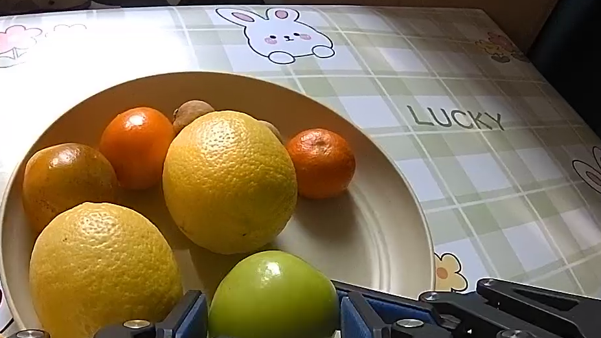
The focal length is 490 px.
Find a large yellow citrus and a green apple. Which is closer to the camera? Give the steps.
Large yellow citrus: pixel (228, 175), depth ≈ 17.9 cm
Green apple: pixel (275, 301), depth ≈ 14.2 cm
Compare the depths: 14.2 < 17.9
Closer to the camera: green apple
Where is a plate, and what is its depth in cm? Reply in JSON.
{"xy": [365, 237], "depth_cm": 23.5}
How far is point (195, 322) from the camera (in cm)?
13.1
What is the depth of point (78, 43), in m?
0.296
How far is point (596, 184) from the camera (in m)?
0.329
